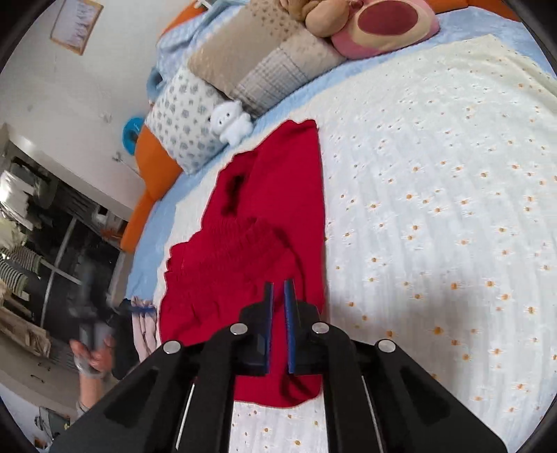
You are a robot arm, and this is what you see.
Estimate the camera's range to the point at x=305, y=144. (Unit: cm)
That's 33.5cm.
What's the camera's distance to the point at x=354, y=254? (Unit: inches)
That's 8.2in.
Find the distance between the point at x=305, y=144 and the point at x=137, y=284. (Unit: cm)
Estimated: 96.6cm.
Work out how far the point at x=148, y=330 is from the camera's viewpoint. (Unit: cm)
It's roughly 51.6cm from the lens.
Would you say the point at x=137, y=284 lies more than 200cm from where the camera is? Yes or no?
no
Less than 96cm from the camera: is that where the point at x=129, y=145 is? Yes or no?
no
